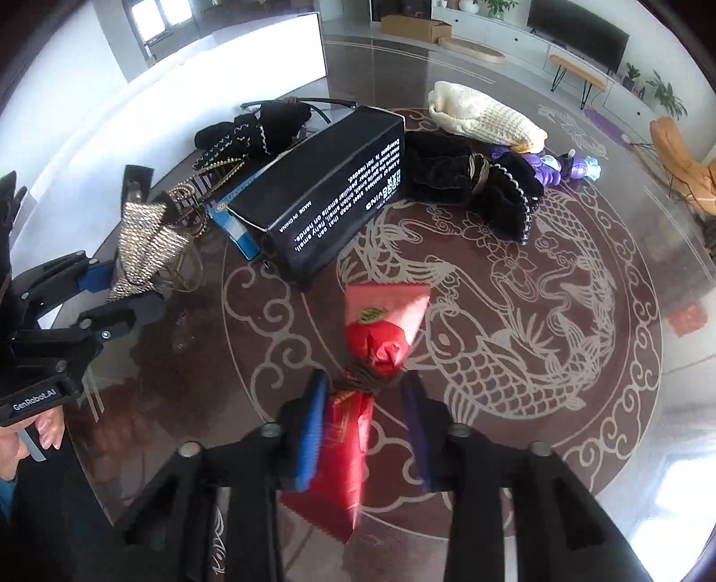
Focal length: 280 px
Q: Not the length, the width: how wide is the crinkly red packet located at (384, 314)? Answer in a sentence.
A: The width across the crinkly red packet located at (384, 314) works out to 1.2 inches.
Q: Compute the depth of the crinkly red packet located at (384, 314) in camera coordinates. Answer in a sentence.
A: The camera sees the crinkly red packet located at (384, 314) at a depth of 4.5 inches.
